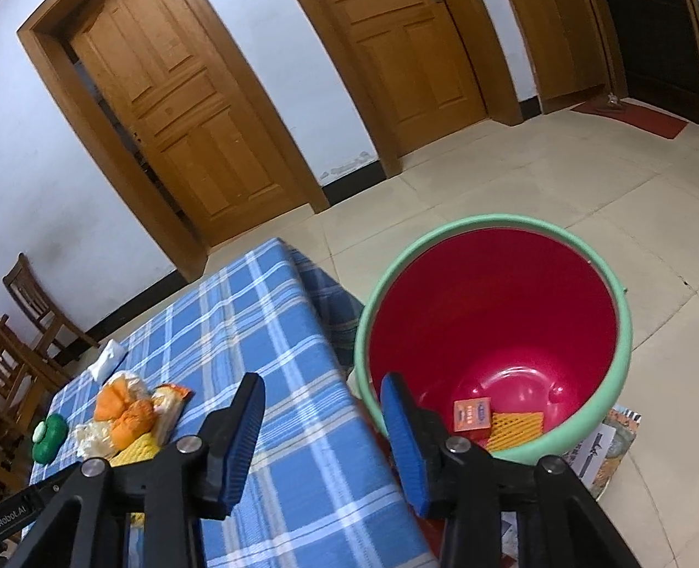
- Is it point x=87, y=227 or point x=297, y=337 that's closer to the camera?
- Point x=297, y=337
- Measure the straight-line distance from point x=365, y=346 to point x=190, y=231. Round it. Say it as you would aloud.
- Two hundred twelve centimetres
- How much more distant than point x=365, y=346 is point x=283, y=216? Round it. Say it as you would aloud.
- One hundred seventy-two centimetres
- Find the distance between point x=190, y=231 and the camera. Round it. Say it as you would aloud.
- Two hundred eight centimetres
- depth from camera for point x=390, y=39
Round it. Say it as you would aloud.
- One hundred fifty-seven centimetres
- distance from point x=297, y=337 to point x=87, y=227? Round it. Say it as you would aloud.
- Two hundred one centimetres
